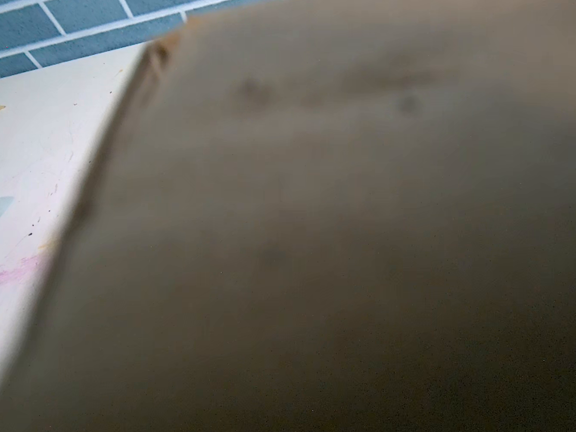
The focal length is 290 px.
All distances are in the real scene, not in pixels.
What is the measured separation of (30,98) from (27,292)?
24.5cm

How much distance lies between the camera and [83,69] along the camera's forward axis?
0.351 meters

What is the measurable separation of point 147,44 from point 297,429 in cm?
40.8

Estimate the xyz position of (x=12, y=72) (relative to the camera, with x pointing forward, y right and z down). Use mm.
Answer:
(409, -384, -187)

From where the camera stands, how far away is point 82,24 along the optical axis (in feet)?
1.224

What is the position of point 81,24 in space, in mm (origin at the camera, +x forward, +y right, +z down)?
(374, -260, -222)

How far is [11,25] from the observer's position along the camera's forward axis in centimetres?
36.7

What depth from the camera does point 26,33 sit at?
37.5 cm

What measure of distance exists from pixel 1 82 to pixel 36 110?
102 millimetres

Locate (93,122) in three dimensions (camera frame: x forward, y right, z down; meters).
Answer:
(0.297, -0.198, -0.088)

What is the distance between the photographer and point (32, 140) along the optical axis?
0.300 metres

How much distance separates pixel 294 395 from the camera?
0.487 feet

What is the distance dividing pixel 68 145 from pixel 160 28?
19.4cm

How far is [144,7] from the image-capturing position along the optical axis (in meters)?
0.366

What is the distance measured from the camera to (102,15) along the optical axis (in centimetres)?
36.7

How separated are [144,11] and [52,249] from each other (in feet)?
0.969

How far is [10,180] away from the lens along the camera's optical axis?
0.905 feet
